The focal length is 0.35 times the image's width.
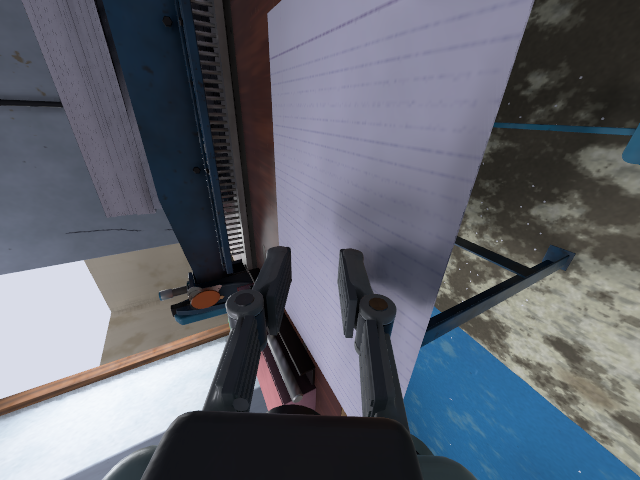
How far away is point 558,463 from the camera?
81.2cm

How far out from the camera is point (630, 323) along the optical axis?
609 millimetres

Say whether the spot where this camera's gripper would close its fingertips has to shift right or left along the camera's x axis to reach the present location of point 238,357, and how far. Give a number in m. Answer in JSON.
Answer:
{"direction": "left", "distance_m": 0.023}

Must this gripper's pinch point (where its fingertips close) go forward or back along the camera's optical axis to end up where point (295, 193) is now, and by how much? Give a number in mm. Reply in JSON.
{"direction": "forward", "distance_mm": 84}

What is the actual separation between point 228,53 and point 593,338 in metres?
1.082

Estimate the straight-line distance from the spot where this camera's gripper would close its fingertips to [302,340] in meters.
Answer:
0.186

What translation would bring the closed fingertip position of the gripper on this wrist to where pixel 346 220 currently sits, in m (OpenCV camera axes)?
(0.020, -0.034, 0.020)

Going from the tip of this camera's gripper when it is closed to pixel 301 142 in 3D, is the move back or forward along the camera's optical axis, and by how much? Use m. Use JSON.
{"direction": "forward", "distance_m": 0.054}

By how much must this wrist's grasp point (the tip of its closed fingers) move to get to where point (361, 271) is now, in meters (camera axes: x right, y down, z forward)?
(0.024, -0.006, -0.013)

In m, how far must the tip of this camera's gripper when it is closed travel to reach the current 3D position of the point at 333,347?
0.106

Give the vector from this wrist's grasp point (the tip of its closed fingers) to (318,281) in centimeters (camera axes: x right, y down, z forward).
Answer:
(0.2, 1.4, 7.8)

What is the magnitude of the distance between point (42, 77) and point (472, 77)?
2.890 feet

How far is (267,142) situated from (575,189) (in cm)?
83.2

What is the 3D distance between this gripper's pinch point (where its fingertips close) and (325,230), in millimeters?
56

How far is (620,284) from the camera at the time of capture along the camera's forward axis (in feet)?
2.006

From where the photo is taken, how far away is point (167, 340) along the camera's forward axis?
3696 millimetres

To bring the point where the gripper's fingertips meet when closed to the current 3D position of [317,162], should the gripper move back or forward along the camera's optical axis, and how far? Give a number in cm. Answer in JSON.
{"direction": "forward", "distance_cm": 3.8}

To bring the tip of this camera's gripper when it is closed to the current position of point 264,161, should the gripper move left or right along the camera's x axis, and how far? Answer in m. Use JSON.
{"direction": "left", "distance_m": 0.061}

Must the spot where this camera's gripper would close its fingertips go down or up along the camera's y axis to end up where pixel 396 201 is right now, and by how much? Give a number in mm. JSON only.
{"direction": "up", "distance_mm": 40}

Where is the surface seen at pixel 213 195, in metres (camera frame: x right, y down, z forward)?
(-0.170, -0.071, 0.388)
